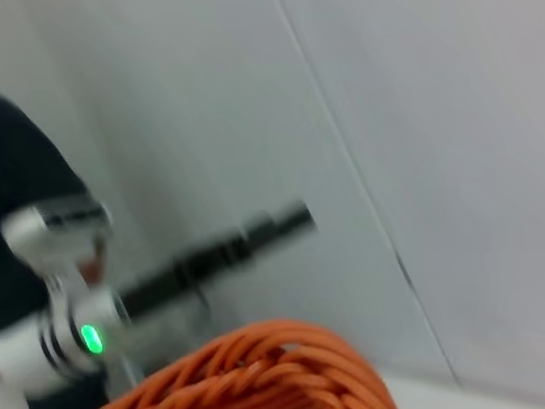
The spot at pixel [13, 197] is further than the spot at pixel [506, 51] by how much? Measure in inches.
Roughly 14.8 inches
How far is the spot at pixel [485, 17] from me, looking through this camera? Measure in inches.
Roughly 23.8 inches
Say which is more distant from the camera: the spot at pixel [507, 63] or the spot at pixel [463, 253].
The spot at pixel [463, 253]
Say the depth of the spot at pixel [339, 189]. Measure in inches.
Roughly 33.8 inches
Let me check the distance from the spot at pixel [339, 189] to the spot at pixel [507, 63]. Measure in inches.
Roughly 11.2 inches
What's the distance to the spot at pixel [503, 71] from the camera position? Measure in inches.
Roughly 24.2 inches
